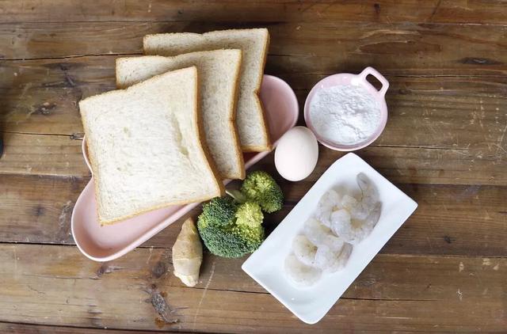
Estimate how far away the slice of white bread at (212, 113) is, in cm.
63.5
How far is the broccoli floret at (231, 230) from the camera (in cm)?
63.5
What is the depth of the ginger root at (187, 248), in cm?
65.0
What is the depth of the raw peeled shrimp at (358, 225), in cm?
62.5
